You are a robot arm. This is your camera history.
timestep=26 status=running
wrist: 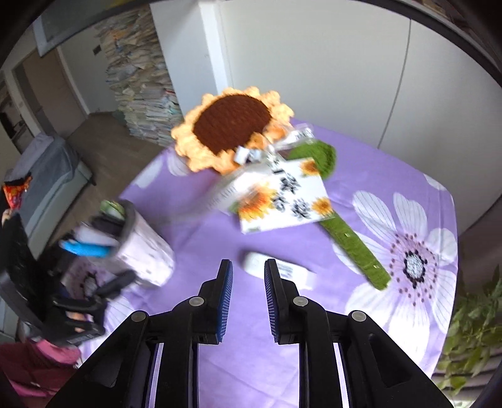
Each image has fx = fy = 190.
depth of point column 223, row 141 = 26.8 cm
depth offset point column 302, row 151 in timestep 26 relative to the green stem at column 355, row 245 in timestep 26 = 6.4 cm
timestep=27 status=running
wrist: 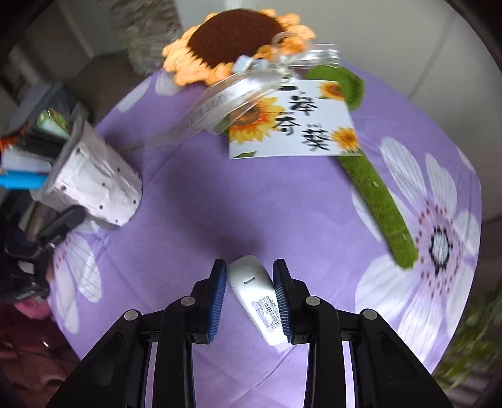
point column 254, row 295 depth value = 11.0 cm
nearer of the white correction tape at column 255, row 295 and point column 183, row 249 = the white correction tape at column 255, row 295
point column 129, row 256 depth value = 13.9 cm
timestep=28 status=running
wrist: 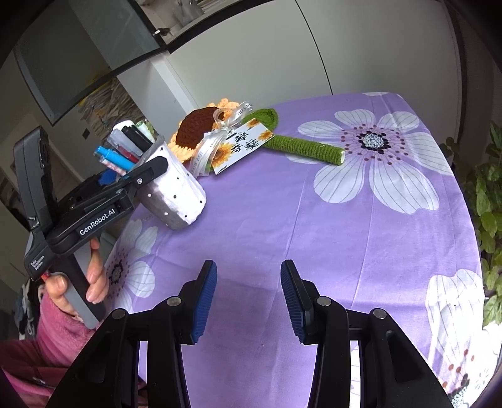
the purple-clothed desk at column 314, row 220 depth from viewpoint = 19.3 cm
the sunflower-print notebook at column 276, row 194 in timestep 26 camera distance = 23.2 cm
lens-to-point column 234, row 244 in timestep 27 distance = 14.0 cm
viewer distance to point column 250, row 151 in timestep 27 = 14.3 cm
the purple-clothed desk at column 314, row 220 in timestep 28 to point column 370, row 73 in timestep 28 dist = 58.0 cm
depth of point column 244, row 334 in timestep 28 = 14.8 cm
